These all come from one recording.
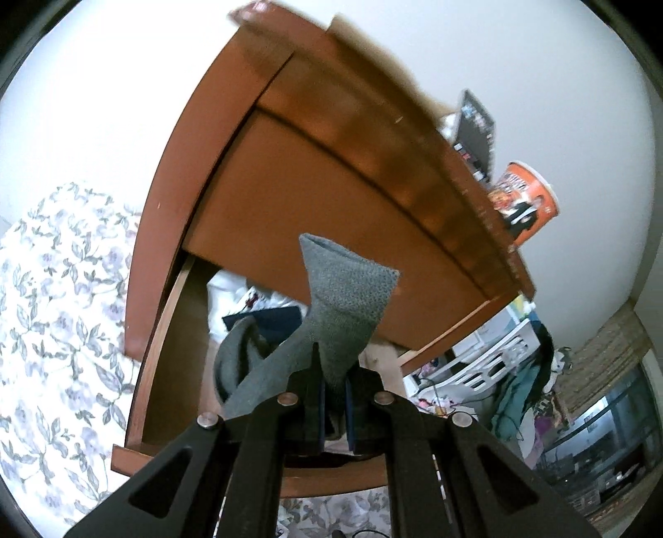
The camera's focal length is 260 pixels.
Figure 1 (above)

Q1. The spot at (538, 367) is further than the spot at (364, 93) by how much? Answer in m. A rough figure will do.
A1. Something like 0.64 meters.

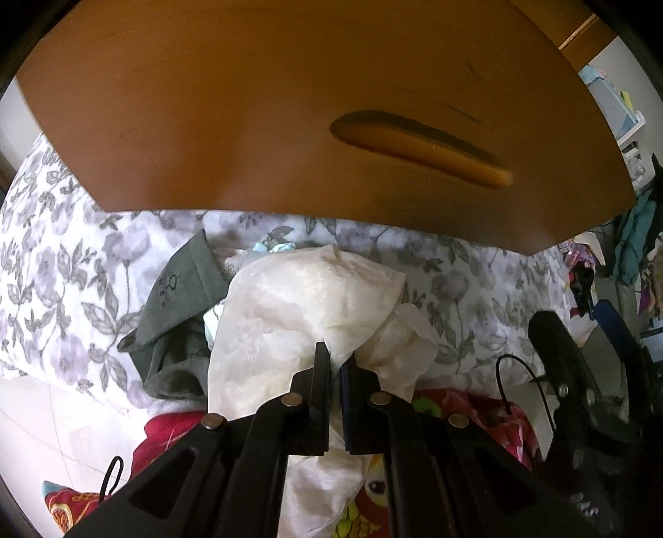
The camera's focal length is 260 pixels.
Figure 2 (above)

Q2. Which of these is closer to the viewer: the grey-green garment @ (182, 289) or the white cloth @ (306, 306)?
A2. The white cloth sits closer.

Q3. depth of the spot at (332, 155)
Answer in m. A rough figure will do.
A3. The spot at (332, 155) sits about 0.10 meters away.

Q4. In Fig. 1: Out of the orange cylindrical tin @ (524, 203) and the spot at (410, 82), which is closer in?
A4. Closer: the spot at (410, 82)

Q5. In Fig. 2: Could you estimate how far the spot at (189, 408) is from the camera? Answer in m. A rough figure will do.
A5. It's roughly 0.19 meters from the lens.

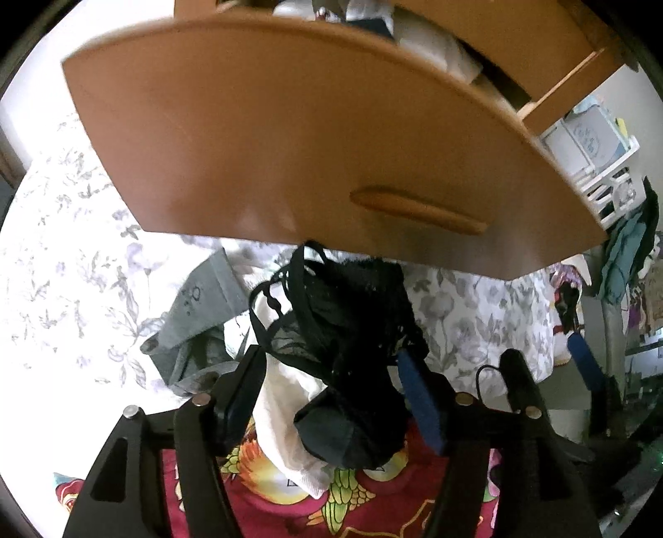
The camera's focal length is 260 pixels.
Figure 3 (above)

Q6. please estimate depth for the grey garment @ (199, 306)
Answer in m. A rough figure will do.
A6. 0.22 meters from the camera.

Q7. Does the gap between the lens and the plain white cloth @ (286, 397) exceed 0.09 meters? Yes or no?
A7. yes

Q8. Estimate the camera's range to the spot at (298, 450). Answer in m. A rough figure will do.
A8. Maybe 0.13 meters.

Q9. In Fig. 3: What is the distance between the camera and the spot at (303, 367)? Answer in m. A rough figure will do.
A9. The spot at (303, 367) sits about 0.15 meters away.

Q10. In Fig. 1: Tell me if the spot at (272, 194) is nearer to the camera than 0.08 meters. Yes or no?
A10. no

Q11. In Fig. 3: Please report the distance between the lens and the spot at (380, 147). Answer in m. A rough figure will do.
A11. That's 0.09 meters.

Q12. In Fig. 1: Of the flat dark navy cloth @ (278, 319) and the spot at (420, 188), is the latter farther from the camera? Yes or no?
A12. no

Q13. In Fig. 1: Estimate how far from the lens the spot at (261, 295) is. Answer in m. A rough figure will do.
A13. It's about 0.31 meters away.

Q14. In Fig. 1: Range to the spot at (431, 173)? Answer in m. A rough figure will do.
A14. 0.19 meters from the camera.

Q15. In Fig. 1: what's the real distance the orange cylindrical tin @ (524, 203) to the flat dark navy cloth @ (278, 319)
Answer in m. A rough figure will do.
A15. Looks like 0.37 meters.

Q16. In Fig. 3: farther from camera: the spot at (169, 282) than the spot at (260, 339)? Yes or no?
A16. yes

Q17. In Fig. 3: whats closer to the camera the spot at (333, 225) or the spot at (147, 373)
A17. The spot at (333, 225) is closest.

